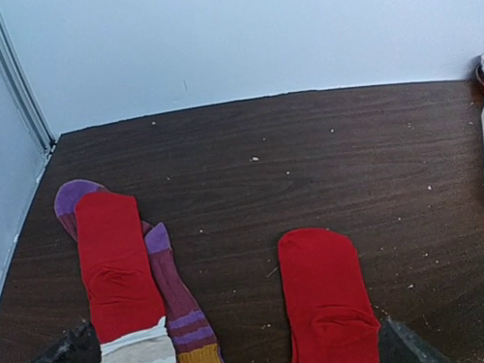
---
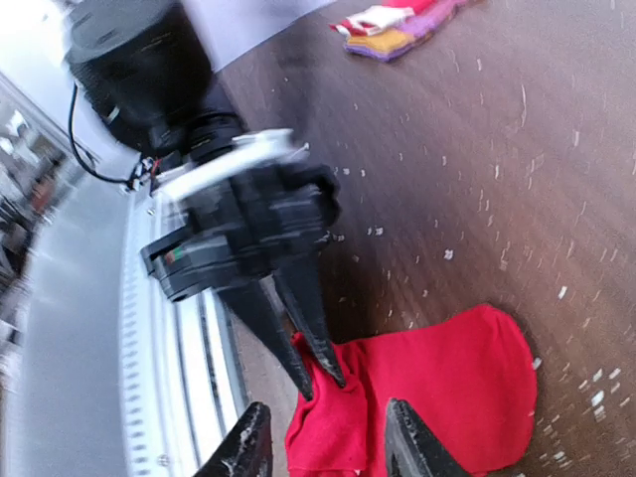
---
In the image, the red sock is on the right.
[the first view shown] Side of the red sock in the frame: right.
